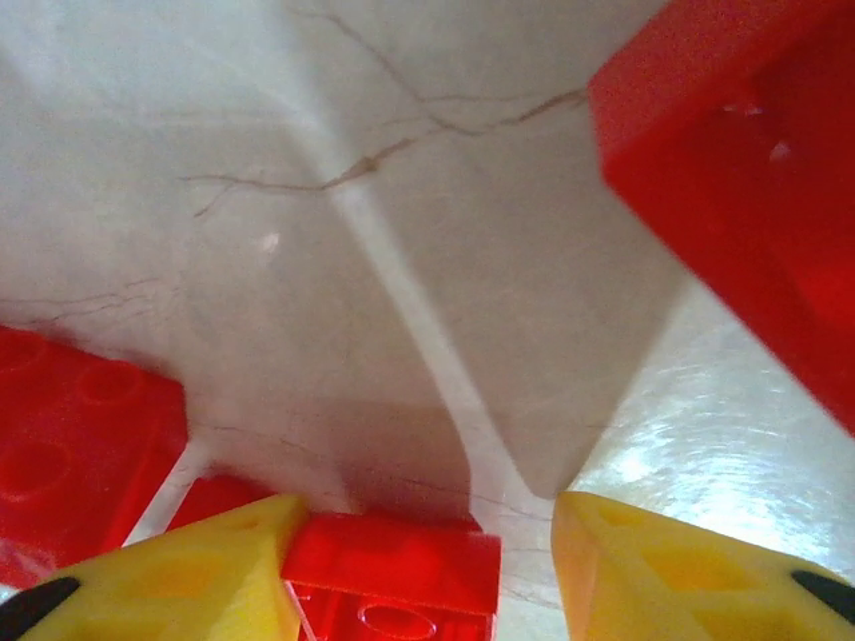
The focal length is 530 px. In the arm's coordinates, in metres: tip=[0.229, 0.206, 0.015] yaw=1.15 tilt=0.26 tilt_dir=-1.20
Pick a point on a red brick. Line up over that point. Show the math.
Red brick: pixel (388, 568)
Where the gripper would land: (435, 491)
Offset right in the picture ≈ -0.004 m
Offset up in the picture ≈ 0.007 m, after correcting for the viewing angle (in raw pixels, the point is below the landing spot)
Picture right, in the arm's axes = (cos(yaw), sin(yaw)) = (cos(1.15), sin(1.15)) = (0.408, 0.913)
Picture up, in the arm's axes = (-sin(yaw), cos(yaw)) = (-0.913, 0.408)
Move = offset right * picture right + offset up * picture up = -0.004 * (0.408, 0.913) + 0.007 * (-0.913, 0.408) = (-0.008, -0.001) m
Goal = tip + move = (0.229, 0.206) + (-0.008, -0.001) = (0.221, 0.205) m
Distance to move = sqrt((-0.008)^2 + (-0.001)^2) = 0.008 m
Lined up before the move (within 0.02 m)? 0.008 < 0.02, so yes
